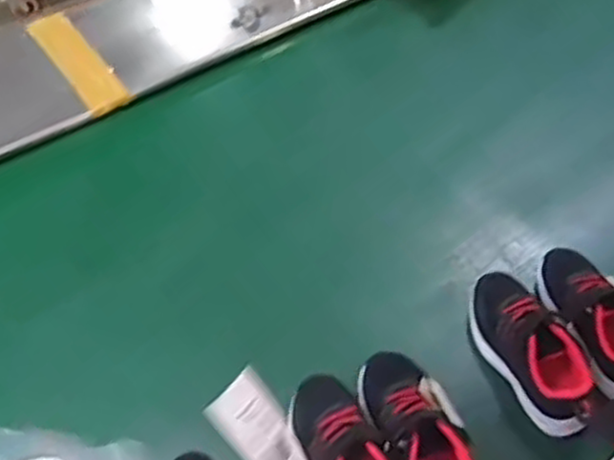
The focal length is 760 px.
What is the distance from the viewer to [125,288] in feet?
4.003

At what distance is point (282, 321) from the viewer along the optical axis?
130.0 centimetres

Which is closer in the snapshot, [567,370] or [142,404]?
[567,370]

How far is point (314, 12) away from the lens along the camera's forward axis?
1248mm

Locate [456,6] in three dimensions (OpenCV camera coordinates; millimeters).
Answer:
(261, -390, 1277)

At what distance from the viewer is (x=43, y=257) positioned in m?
1.157

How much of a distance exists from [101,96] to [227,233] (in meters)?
0.300

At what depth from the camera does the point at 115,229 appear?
1.205m

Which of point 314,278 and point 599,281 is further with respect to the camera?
point 314,278

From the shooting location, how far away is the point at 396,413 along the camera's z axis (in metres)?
0.765

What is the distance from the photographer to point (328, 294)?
131.0cm

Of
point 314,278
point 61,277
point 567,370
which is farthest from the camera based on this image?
point 314,278

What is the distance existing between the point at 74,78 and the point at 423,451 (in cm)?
72.6

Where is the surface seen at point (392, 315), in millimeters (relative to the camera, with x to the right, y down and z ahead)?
(147, 142, 1293)

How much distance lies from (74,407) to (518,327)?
68.3cm

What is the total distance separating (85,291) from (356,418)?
0.586 m

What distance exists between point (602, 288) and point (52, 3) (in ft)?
6.517

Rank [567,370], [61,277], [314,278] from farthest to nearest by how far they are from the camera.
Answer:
[314,278] → [61,277] → [567,370]

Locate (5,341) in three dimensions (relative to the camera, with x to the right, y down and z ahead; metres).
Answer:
(-0.412, 0.150, 1.133)

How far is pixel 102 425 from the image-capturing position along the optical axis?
119.8 centimetres

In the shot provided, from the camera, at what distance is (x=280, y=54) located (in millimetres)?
1238

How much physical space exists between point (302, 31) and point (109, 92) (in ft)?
1.076
